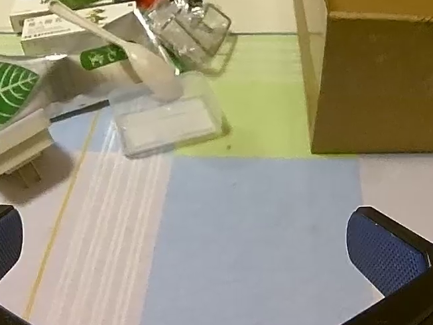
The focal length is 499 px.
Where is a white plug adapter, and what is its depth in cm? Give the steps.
Pixel: (18, 149)
Opposite edges: (5, 127), (27, 164)
Apparent size = √((27 − 5)² + (164 − 127)²) = 43 px
True size ≈ 3.2 cm
Distance from the camera = focal length × true size / apparent size = 499 × 3.2 / 43 = 37.1 cm
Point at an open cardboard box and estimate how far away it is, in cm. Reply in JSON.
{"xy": [426, 44], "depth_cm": 30.7}
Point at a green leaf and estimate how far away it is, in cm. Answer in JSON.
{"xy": [18, 91], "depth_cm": 42.6}
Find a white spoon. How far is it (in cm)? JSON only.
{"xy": [135, 56], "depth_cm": 44.4}
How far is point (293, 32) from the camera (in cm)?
51.9
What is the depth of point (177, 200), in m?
0.365
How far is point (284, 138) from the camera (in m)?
0.406
